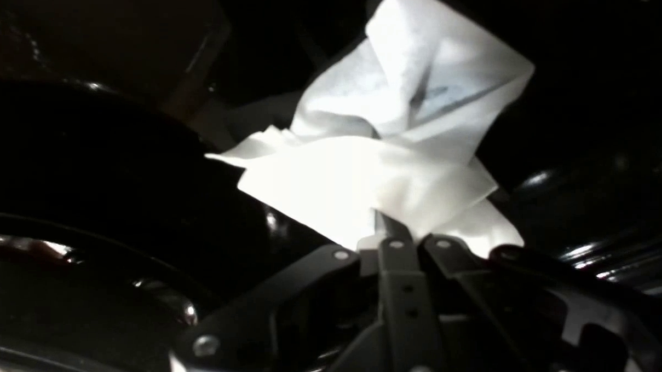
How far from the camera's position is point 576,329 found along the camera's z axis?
0.342 ft

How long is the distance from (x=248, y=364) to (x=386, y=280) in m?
0.037

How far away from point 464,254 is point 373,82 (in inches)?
2.61

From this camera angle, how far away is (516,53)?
132mm

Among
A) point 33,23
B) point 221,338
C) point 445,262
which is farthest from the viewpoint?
point 33,23

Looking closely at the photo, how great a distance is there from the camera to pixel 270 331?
0.289 feet

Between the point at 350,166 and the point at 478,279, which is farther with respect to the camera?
the point at 350,166

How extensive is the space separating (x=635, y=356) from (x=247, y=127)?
0.145 m

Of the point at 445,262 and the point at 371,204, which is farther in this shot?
the point at 371,204

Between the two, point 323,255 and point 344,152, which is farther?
point 344,152

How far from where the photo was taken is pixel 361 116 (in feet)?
0.490

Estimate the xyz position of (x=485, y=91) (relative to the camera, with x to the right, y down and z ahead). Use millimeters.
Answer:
(53, -33, 138)

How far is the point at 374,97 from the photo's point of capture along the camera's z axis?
0.145m

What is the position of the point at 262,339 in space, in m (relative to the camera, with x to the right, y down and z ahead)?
(-0.015, 0.033, 0.086)

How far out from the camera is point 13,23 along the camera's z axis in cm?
13.8

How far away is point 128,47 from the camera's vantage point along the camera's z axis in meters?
0.143

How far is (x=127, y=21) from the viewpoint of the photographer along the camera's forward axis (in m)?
0.136

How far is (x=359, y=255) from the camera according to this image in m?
0.120

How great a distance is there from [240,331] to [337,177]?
0.078 meters

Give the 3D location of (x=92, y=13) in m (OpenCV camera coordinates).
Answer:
(-0.080, -0.058, 0.134)

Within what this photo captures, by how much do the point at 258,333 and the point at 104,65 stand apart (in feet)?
0.394

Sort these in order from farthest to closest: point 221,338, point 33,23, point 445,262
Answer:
point 33,23 > point 445,262 > point 221,338

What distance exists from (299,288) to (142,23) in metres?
0.104
